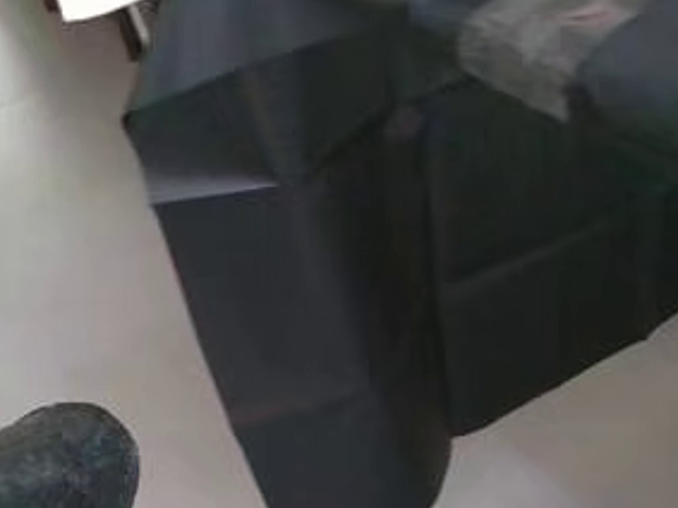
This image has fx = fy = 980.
Determine whether point (149, 70) or point (235, 418) is closer to the camera. -> point (149, 70)
Tell me how far into the scene point (497, 1) sits, measured from the camera. (Unit: millimetres) -> 415
How much further away from here is point (535, 363) than point (238, 255)? (Unit: millimetres) -> 244
Need depth of point (267, 85) from the camera. (Unit: millimetres) -> 557
